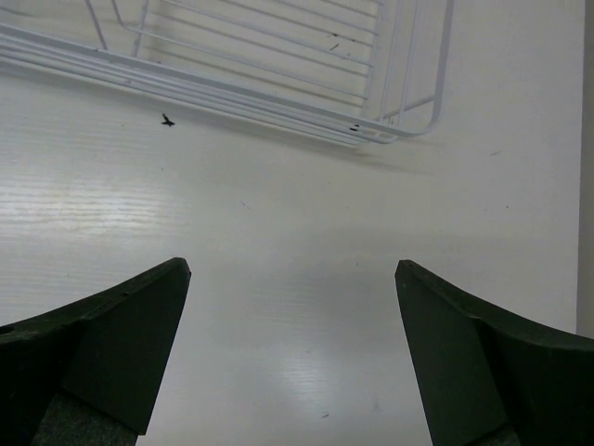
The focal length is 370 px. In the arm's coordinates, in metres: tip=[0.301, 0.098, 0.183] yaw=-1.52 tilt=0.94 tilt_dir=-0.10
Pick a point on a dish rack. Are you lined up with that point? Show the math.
Dish rack: pixel (345, 72)
Spot straight below the gripper: (260, 252)
Error right in the image ≈ 0.079 m
Error up in the image ≈ 0.168 m
Image right, in the arm's axes = (cos(yaw), sin(yaw)) = (cos(-1.52), sin(-1.52)) = (0.051, -0.999)
Image up, in the arm's axes = (-sin(yaw), cos(yaw)) = (0.999, 0.051)
Move = error right × image right + error up × image up = 0.079 × (0.051, -0.999) + 0.168 × (0.999, 0.051) = (0.172, -0.070) m
New position = tip + move = (0.301, 0.098) + (0.172, -0.070) = (0.473, 0.028) m
Length of the move = √(0.172² + (-0.070)²) = 0.186 m
Lined up (within 0.02 m)? 0.186 ≥ 0.02, so no
